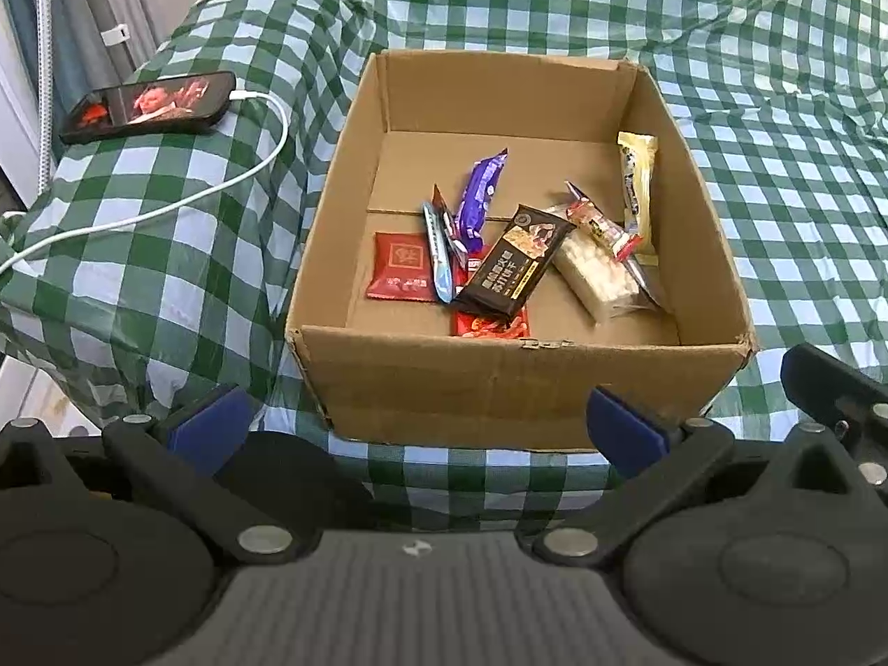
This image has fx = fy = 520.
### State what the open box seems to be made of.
Brown cardboard

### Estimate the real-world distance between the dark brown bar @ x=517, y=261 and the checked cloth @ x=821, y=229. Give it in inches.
15.9 in

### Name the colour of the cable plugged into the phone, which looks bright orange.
It's white, not orange.

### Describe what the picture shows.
A gripper faces an open box holding several wrapped snacks on a green and white checked cloth, with a phone charging nearby.

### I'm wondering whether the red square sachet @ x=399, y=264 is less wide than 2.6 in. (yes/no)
yes

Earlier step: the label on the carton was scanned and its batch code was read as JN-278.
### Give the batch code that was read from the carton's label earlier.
JN-278

